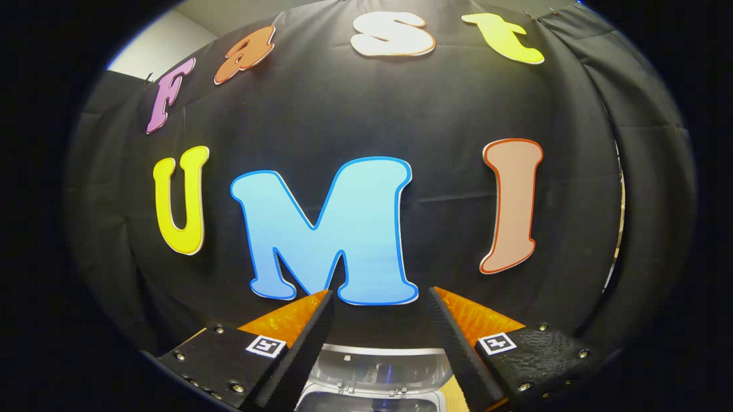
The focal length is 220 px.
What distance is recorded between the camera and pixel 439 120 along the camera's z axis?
0.32 m

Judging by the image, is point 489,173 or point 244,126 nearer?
point 489,173

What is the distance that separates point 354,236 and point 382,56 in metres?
0.39

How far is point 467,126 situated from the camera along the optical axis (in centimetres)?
31.1

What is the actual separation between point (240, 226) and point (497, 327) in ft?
1.39

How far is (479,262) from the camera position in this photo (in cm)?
33.8

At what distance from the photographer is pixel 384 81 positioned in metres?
0.32

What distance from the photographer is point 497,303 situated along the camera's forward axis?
0.36 meters

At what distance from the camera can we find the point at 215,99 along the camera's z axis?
14.11 inches

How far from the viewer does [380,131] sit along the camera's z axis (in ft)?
1.06

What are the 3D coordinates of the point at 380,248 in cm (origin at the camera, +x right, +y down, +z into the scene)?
(2.1, 7.7, 33.0)

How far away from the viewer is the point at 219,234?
14.77 inches

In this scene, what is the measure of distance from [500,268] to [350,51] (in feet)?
1.89

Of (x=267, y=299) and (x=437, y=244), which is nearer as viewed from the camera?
(x=437, y=244)

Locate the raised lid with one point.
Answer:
(385, 365)

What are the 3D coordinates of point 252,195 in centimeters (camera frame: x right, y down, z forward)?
(-20.9, -2.0, 35.0)

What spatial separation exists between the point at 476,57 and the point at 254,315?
2.724 feet
